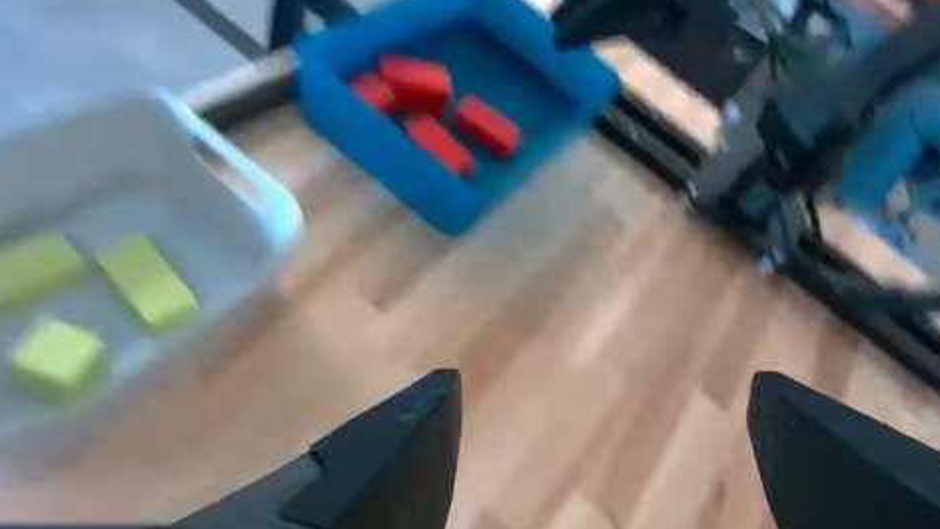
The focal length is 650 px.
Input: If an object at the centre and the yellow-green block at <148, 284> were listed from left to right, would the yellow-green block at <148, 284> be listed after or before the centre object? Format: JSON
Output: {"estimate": "before"}
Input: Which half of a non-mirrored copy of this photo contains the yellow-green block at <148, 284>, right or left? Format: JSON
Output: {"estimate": "left"}
